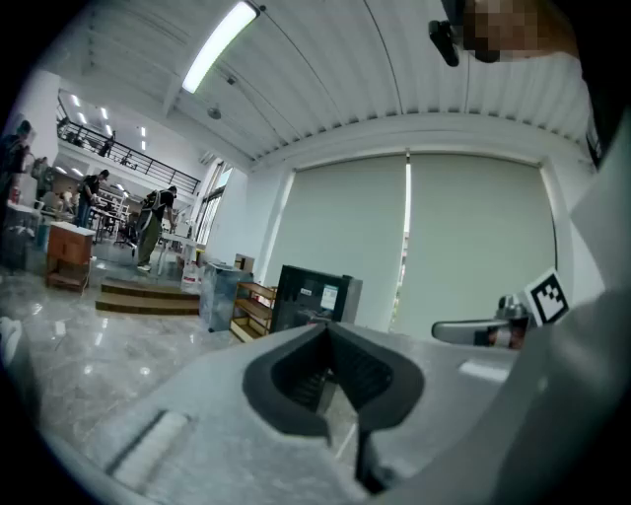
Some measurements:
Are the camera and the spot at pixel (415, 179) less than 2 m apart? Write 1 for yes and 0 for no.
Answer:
1
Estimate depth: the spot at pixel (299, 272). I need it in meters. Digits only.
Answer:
0.77
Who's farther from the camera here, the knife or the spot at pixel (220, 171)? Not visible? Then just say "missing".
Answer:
missing
